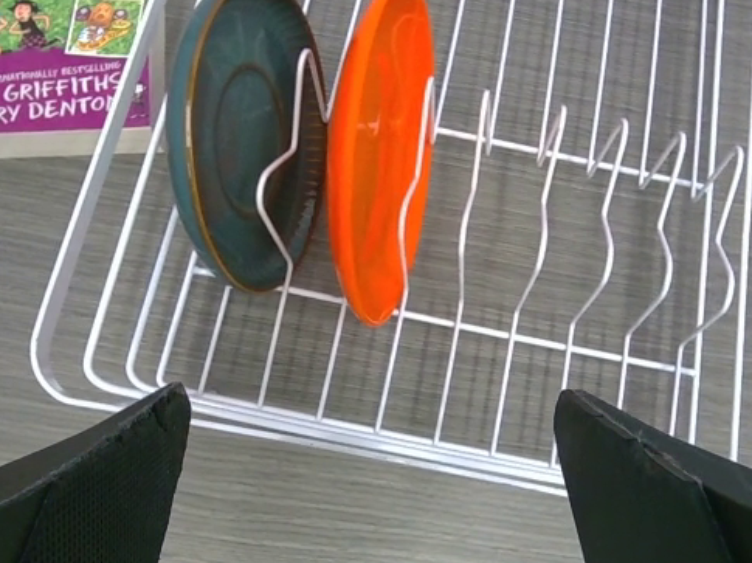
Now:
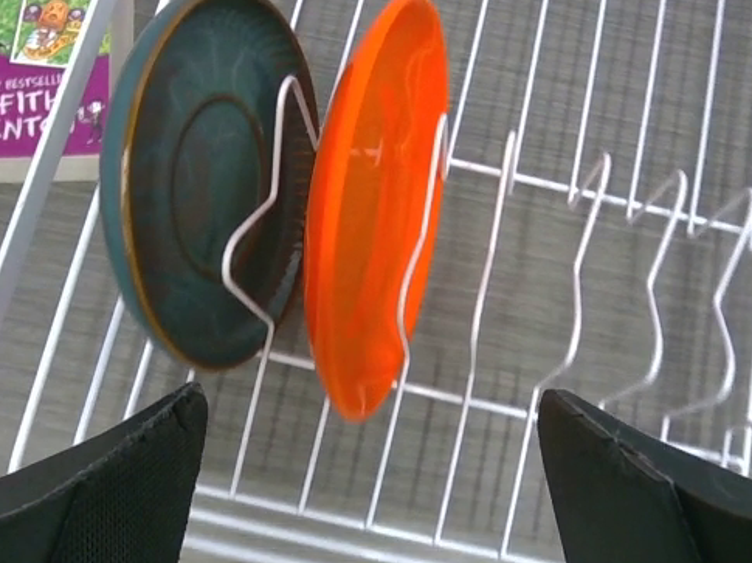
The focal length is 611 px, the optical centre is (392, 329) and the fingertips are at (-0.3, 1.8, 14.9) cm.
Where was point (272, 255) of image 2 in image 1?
[291, 202]
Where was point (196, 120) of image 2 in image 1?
[229, 86]
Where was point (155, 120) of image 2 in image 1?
[203, 82]
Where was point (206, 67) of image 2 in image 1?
[235, 42]
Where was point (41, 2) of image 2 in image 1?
[90, 5]
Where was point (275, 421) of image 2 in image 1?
[293, 351]
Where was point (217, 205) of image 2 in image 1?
[247, 158]
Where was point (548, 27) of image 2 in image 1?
[515, 23]
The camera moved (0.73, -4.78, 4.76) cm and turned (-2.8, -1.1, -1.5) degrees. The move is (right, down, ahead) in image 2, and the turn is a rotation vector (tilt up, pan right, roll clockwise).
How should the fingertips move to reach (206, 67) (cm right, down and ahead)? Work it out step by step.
In image 1: (235, 42)
Lens distortion: small
Without the rotation = (235, 42) rotated by (2.8, 1.1, 1.5) degrees = (252, 2)
Disparity in y = 2 − 67 = -65 px
Pixels from centre = 2 − 329 = -327 px
Depth = (focal length × move down − pixels from centre × move ahead) / disparity = (611 × (-4.78) − (-327) × 4.76) / (-65) = (-2920.58 − (-1556.52)) / (-65) = -1364.06 / (-65) = 21.0 cm
Right of the camera = (x − centre x) × depth / focal length = (206 − 392) × 21.0 / 611 = -6.4 cm
Down from the camera = (y − centre y) × depth / focal length = (67 − 329) × 21.0 / 611 = -9.0 cm
Offset = (right, down, depth) − fingertips = (-6.4, -9.0, 21.0) − (-0.3, 1.8, 14.9) = (-6.1, -10.8, 6.1) cm
Between the fingers? no
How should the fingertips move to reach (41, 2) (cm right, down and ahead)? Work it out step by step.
In image 1: (90, 5)
Lens distortion: small
Without the rotation = (90, 5) rotated by (2.8, 1.1, 1.5) degrees = (105, -39)
Disparity in x = 105 − 41 = 64 px
Pixels from centre = 105 − 392 = -287 px
Depth = (focal length × move right − pixels from centre × move ahead) / disparity = (611 × 0.73 − (-287) × 4.76) / 64 = (446.03 − (-1366.12)) / 64 = 1812.15 / 64 = 28.3 cm
Right of the camera ≈ -16.5 cm
Down from the camera ≈ -15.3 cm
Offset = (right, down, depth) − fingertips = (-16.5, -15.3, 28.3) − (-0.3, 1.8, 14.9) = (-16.2, -17.1, 13.4) cm
Between the fingers? no
